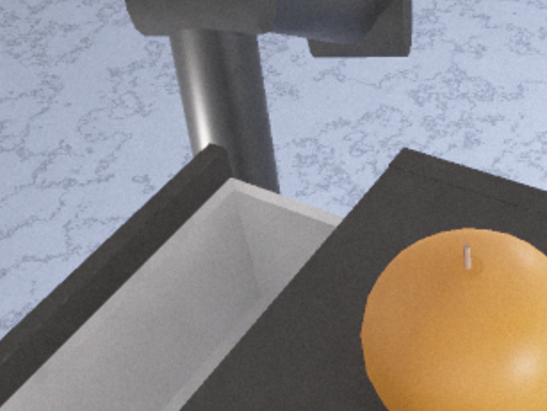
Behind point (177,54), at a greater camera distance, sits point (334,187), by 2.029 m.
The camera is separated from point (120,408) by 0.559 m.
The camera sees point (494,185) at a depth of 0.492 m.
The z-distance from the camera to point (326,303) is 0.454 m.
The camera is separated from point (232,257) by 0.605 m.
